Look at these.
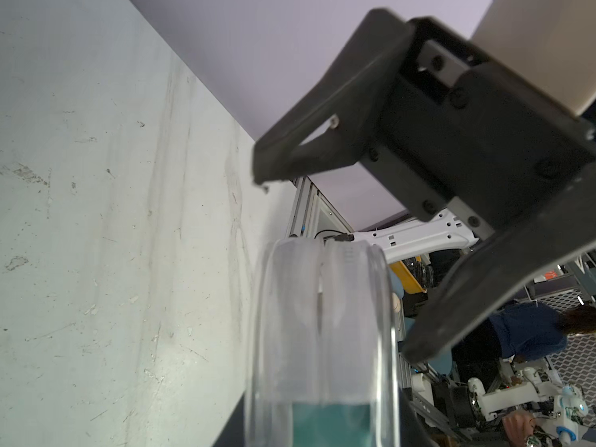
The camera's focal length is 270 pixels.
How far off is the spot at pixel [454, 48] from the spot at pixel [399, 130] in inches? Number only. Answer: 1.5
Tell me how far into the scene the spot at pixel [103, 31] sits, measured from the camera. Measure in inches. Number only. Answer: 16.9
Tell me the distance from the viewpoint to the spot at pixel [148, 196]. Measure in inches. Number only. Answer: 15.1
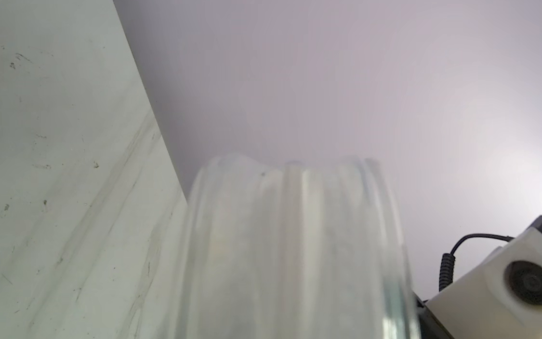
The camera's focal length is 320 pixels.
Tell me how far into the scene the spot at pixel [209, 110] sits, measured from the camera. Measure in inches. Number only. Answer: 27.8
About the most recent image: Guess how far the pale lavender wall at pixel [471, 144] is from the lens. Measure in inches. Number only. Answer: 24.9
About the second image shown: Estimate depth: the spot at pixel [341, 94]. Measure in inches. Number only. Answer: 25.6
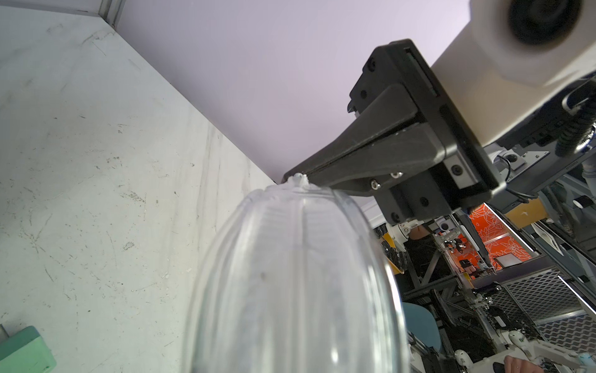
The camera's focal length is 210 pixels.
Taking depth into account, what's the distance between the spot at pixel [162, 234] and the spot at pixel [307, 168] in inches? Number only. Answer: 14.0
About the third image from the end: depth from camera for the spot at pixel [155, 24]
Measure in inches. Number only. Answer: 22.0
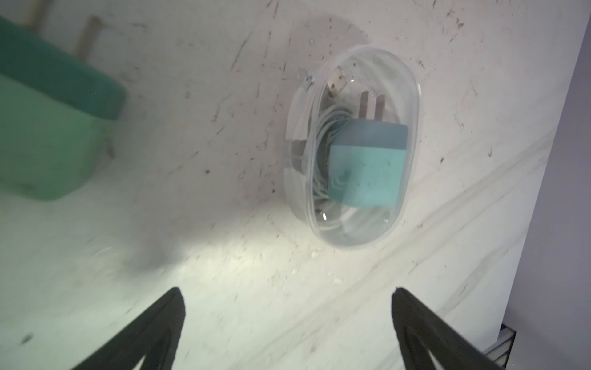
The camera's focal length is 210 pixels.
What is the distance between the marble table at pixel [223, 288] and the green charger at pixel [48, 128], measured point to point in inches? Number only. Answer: 4.2
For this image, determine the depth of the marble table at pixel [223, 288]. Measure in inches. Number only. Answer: 5.1
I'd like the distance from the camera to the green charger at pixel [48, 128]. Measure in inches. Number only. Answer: 2.7
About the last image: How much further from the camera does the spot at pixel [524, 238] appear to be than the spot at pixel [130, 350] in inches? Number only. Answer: 11.1
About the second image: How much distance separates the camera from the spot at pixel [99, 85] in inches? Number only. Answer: 20.8
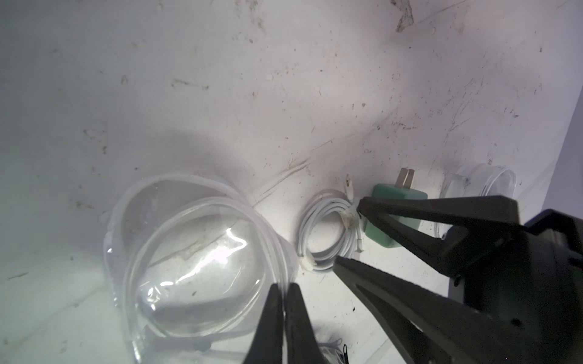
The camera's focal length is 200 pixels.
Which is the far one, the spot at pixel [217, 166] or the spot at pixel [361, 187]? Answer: spot at pixel [361, 187]
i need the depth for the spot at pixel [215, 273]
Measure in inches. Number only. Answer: 4.9
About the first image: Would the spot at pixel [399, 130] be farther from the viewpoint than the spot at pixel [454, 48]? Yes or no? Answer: Yes
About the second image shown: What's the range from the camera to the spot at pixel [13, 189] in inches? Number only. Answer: 14.4
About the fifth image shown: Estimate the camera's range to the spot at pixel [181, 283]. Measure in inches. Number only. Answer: 4.6
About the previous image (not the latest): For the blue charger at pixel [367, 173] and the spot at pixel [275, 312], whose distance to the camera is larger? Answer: spot at pixel [275, 312]
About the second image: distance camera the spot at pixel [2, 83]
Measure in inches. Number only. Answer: 15.0
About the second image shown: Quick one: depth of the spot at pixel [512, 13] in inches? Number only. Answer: 21.8
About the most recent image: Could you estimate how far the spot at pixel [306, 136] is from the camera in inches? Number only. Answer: 5.4
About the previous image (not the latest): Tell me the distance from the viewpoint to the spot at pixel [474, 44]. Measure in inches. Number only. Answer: 7.7
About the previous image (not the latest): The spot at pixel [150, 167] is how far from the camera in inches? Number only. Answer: 4.0
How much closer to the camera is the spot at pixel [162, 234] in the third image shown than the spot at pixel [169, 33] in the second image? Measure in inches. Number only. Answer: 12.2
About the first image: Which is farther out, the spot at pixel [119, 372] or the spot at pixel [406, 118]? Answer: spot at pixel [119, 372]
